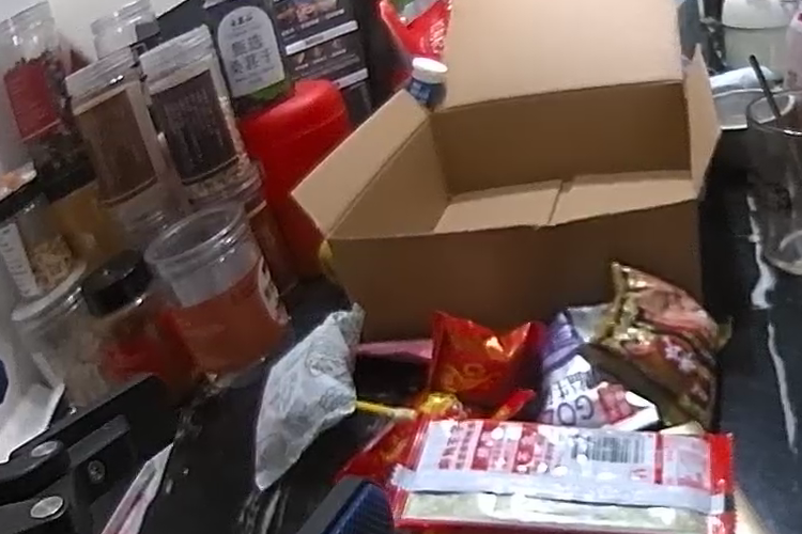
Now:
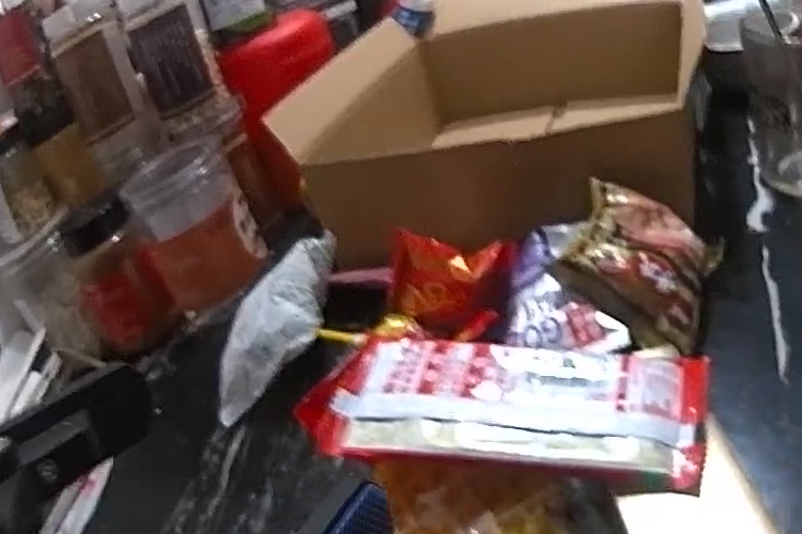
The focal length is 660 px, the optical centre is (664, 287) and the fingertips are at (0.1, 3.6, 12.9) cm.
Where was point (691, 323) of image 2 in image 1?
[709, 399]
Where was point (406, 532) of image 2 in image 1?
out of view
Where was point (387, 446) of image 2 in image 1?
[446, 518]
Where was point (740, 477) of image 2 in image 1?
out of view
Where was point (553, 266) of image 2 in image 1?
[584, 349]
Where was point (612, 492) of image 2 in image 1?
out of view
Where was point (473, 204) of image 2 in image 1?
[494, 282]
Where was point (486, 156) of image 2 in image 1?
[509, 239]
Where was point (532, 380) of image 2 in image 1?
[577, 457]
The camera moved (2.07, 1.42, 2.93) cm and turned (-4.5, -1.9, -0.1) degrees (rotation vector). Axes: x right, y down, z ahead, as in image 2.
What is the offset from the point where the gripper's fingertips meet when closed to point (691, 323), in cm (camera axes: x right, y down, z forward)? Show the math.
In image 1: (709, 399)
Lens distortion: small
With the camera's turn undone = (709, 399) rotated by (4.5, 1.9, 0.1) degrees = (730, 347)
Parallax in x = 730 - 691 = 39 px
Pixels from centre = 730 - 664 = 66 px
Depth = (focal length · move right - pixels from centre · move ahead) / parallax = (660 · 2.07 - 66 · 2.93) / 39 = (1366.2 - 193.38) / 39 = 1172.82 / 39 = 30.1 cm
Right of the camera = (x - centre x) · depth / focal length = (691 - 664) · 30.1 / 660 = 1.2 cm
Down from the camera = (y - centre y) · depth / focal length = (323 - 287) · 30.1 / 660 = 1.6 cm
From the fingertips = (right, down, depth) - fingertips = (1.2, 1.6, 30.1) - (0.1, 3.6, 12.9) = (1.1, -2.0, 17.2) cm
Would closing now pinch that exact spot? no
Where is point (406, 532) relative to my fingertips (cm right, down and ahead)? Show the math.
In image 1: out of view, so can't triangulate
Estimated depth ≈ 21.9 cm
Right of the camera ≈ -9.5 cm
Down from the camera ≈ 9.1 cm
From the fingertips = (right, down, depth) - fingertips = (-9.5, 9.1, 21.9) - (0.1, 3.6, 12.9) = (-9.6, 5.5, 9.0) cm
Would closing now pinch that exact spot? no
